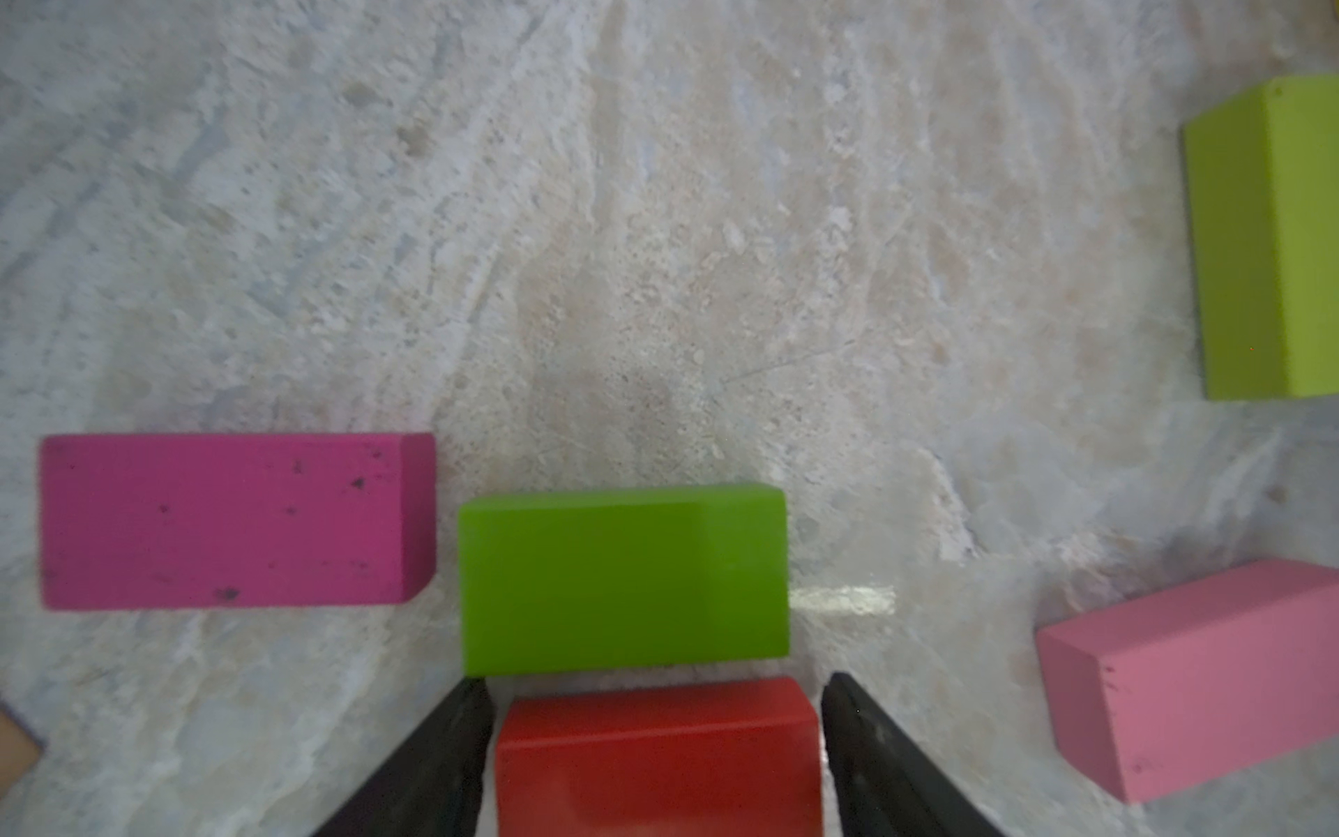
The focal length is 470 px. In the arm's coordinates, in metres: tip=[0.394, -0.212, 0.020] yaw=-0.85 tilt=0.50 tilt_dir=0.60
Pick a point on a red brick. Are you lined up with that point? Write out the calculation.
Red brick: pixel (656, 757)
Spot straight below the gripper: (660, 691)
Error right in the image ≈ -0.002 m
Error up in the image ≈ -0.006 m
Image right, in the arm's axes = (cos(yaw), sin(yaw)) = (cos(-0.85), sin(-0.85)) = (0.660, -0.751)
Image up, in the arm's axes = (-sin(yaw), cos(yaw)) = (0.751, 0.660)
Move = error right * image right + error up * image up = -0.002 * (0.660, -0.751) + (-0.006) * (0.751, 0.660) = (-0.006, -0.002) m
Target = tip + move = (0.394, -0.212) + (-0.006, -0.002) = (0.388, -0.214) m
Length of the move = sqrt((-0.006)^2 + (-0.002)^2) = 0.006 m
Lined up (within 0.02 m)? 0.006 < 0.02, so yes
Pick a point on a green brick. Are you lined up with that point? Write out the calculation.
Green brick: pixel (623, 579)
Spot straight below the gripper: (660, 691)
Error right in the image ≈ -0.008 m
Error up in the image ≈ 0.024 m
Image right, in the arm's axes = (cos(yaw), sin(yaw)) = (cos(-0.85), sin(-0.85)) = (0.660, -0.751)
Image up, in the arm's axes = (-sin(yaw), cos(yaw)) = (0.751, 0.660)
Move = error right * image right + error up * image up = -0.008 * (0.660, -0.751) + 0.024 * (0.751, 0.660) = (0.013, 0.022) m
Target = tip + move = (0.394, -0.212) + (0.013, 0.022) = (0.407, -0.190) m
Length of the move = sqrt(0.013^2 + 0.022^2) = 0.026 m
Lined up (within 0.02 m)? 0.026 >= 0.02, so no
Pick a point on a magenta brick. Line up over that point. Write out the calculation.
Magenta brick: pixel (225, 522)
Spot straight below the gripper: (660, 691)
Error right in the image ≈ -0.076 m
Error up in the image ≈ 0.035 m
Image right, in the arm's axes = (cos(yaw), sin(yaw)) = (cos(-0.85), sin(-0.85)) = (0.660, -0.751)
Image up, in the arm's axes = (-sin(yaw), cos(yaw)) = (0.751, 0.660)
Move = error right * image right + error up * image up = -0.076 * (0.660, -0.751) + 0.035 * (0.751, 0.660) = (-0.024, 0.080) m
Target = tip + move = (0.394, -0.212) + (-0.024, 0.080) = (0.370, -0.132) m
Length of the move = sqrt((-0.024)^2 + 0.080^2) = 0.084 m
Lined up before the move (within 0.02 m)? 0.084 >= 0.02, so no
